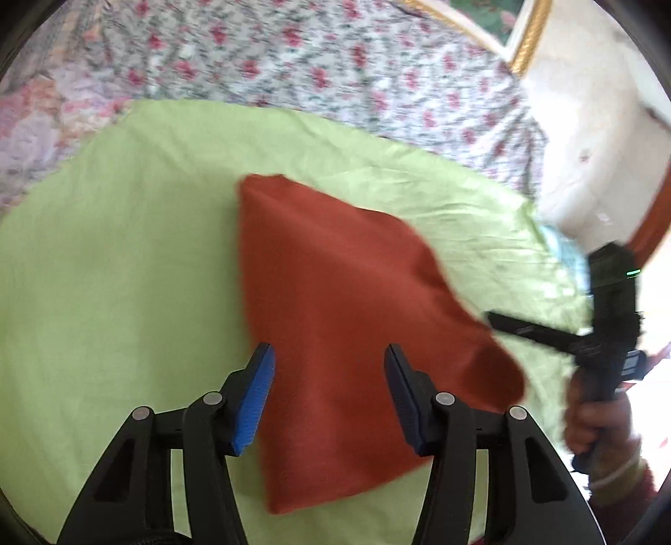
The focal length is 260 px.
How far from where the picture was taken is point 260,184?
294 mm

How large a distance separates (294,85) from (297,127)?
0.377ft

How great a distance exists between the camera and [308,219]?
273mm

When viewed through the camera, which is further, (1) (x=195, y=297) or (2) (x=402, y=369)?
(1) (x=195, y=297)

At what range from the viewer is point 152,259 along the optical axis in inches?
8.45

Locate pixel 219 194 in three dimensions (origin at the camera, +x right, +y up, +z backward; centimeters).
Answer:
(-14.6, 11.0, -30.3)

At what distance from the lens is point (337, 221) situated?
29.4 cm

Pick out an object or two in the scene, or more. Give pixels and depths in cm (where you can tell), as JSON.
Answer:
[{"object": "light green sheet", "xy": [104, 293]}, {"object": "folded rust-red knit garment", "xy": [336, 319]}, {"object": "floral bedspread", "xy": [293, 63], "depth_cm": 39.8}]

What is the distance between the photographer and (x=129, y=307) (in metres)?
0.18

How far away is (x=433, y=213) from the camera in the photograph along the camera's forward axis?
18.59 inches

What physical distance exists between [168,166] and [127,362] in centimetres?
29.1

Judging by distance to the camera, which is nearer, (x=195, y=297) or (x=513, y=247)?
(x=195, y=297)

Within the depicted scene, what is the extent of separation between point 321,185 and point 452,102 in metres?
0.50

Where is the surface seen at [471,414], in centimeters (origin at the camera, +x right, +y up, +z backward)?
(4.3, -4.2, -6.3)

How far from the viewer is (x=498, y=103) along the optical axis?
21.11 inches

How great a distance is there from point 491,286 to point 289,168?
38.8cm

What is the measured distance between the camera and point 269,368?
10.2 centimetres

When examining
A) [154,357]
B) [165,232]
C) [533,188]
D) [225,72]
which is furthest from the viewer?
[533,188]
